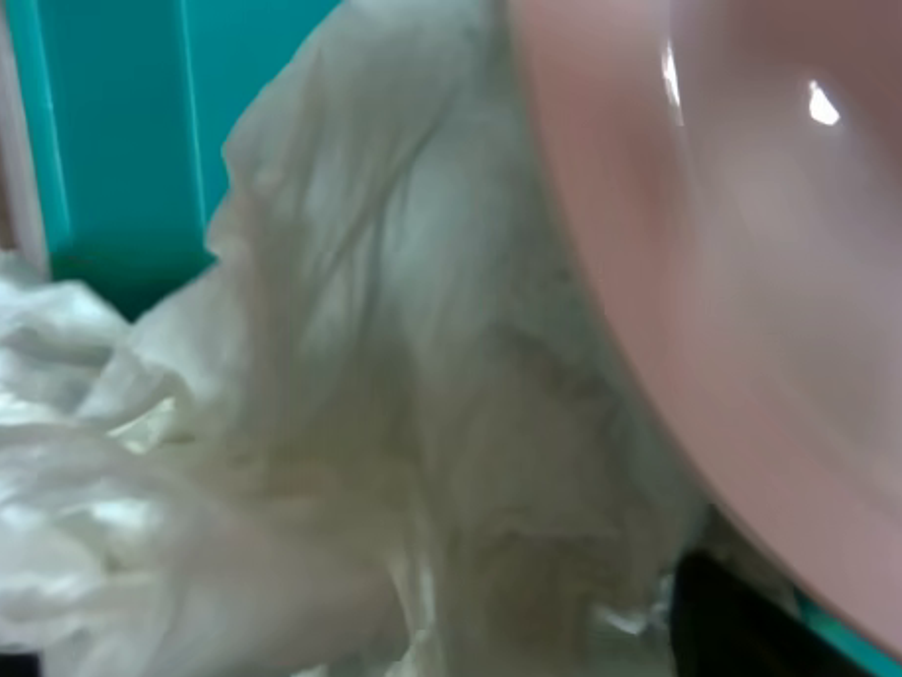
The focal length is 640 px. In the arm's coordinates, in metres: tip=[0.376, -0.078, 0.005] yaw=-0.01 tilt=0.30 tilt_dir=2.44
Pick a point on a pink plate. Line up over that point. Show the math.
Pink plate: pixel (857, 307)
Going straight down, the gripper lands at: (475, 582)
Offset right in the image ≈ 0.046 m
Offset up in the image ≈ 0.044 m
Image right, in the arm's axes = (cos(yaw), sin(yaw)) = (cos(-0.01), sin(-0.01)) = (1.000, -0.010)
Image up, in the arm's axes = (-sin(yaw), cos(yaw)) = (0.010, 1.000)
Move = offset right × image right + offset up × image up = 0.046 × (1.000, -0.010) + 0.044 × (0.010, 1.000) = (0.046, 0.044) m
Goal = tip + move = (0.376, -0.078) + (0.046, 0.044) = (0.422, -0.034) m
Distance to move = √(0.046² + 0.044²) = 0.064 m
Already lined up (within 0.02 m)? 0.064 ≥ 0.02, so no
